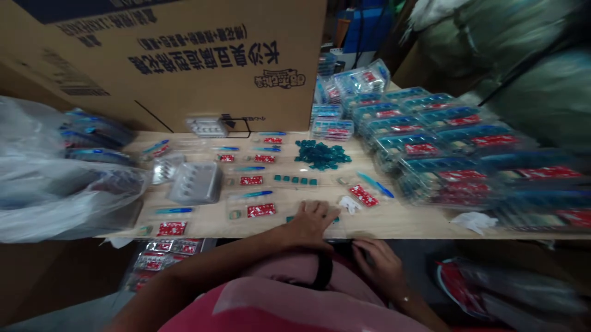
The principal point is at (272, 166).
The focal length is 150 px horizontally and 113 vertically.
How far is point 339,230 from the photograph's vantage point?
0.361 metres

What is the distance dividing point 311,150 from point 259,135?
241mm

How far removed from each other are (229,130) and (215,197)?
1.286 ft

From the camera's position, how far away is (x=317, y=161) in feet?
1.632

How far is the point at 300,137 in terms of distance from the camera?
0.602 m

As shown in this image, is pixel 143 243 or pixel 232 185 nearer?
pixel 232 185

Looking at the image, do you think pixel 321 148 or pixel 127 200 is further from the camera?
pixel 321 148

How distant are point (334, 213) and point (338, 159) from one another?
0.784 feet

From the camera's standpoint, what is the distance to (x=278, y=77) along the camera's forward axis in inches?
15.90

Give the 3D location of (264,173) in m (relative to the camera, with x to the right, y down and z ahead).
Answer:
(-0.025, 0.030, 0.480)

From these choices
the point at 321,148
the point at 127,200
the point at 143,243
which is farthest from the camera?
the point at 143,243

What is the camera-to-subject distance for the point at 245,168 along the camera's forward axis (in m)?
0.506

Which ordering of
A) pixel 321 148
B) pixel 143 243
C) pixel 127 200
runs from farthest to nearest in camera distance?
pixel 143 243
pixel 321 148
pixel 127 200

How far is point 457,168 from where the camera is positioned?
0.340 m

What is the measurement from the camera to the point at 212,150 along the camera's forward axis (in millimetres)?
588

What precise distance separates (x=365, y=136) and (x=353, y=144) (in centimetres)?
5.7

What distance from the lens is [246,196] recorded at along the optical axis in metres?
0.436

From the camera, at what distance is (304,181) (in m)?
0.451

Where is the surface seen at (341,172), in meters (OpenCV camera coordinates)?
(0.220, 0.023, 0.467)

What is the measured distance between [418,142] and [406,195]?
19.1 cm

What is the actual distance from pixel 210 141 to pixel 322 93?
549 millimetres

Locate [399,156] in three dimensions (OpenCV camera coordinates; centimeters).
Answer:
(33.6, -3.5, 38.7)
